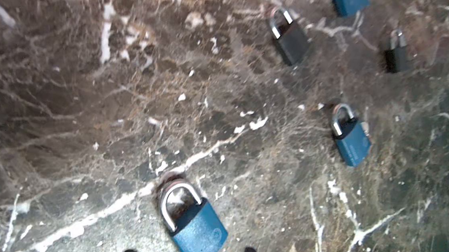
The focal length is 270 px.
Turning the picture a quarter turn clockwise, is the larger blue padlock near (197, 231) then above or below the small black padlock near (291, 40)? above
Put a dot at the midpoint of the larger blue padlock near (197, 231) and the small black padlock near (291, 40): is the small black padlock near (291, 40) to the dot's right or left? right
